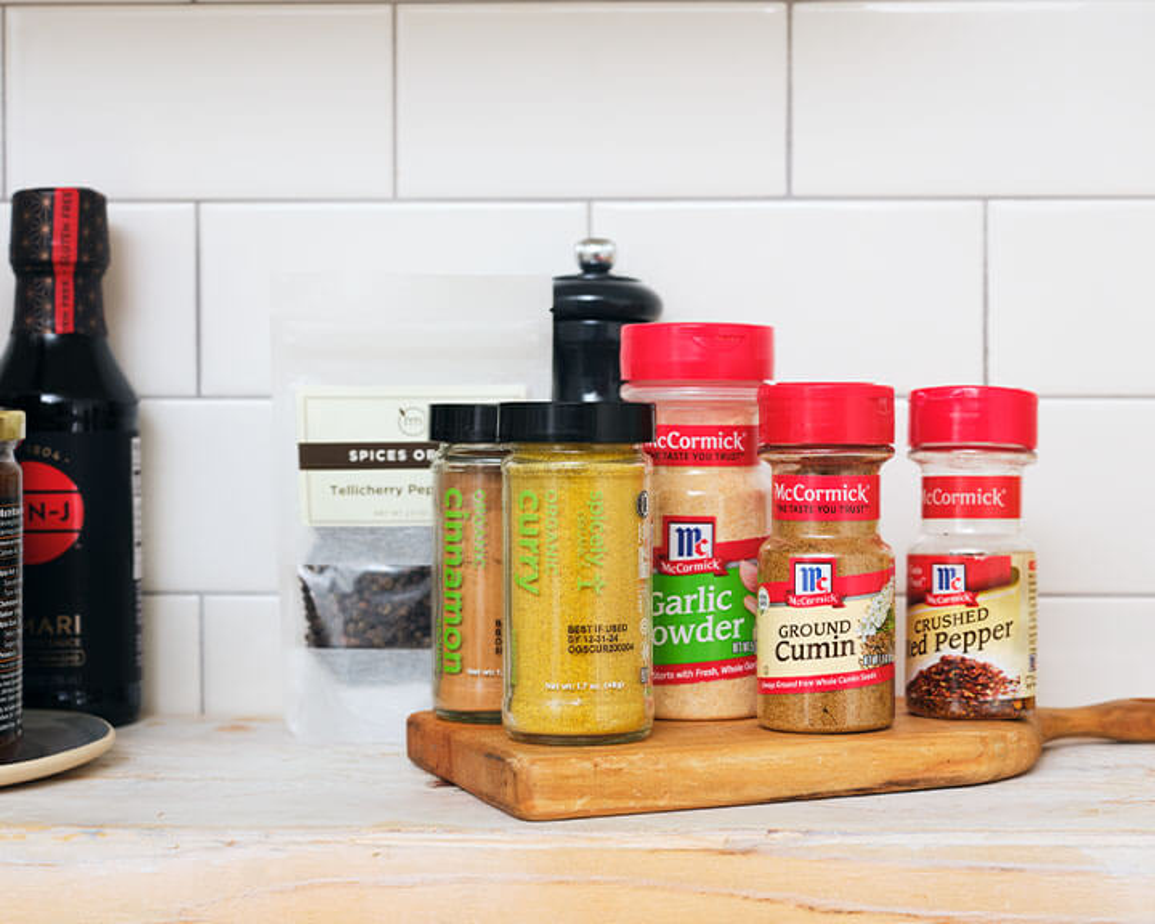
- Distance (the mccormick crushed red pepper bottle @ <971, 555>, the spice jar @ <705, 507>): 4 inches
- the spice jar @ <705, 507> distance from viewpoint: 25 inches
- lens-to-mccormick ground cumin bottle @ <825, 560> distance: 24 inches
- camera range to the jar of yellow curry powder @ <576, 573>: 23 inches
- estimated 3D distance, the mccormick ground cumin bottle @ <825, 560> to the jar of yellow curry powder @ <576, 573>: 3 inches
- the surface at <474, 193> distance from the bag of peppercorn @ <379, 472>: 5 inches
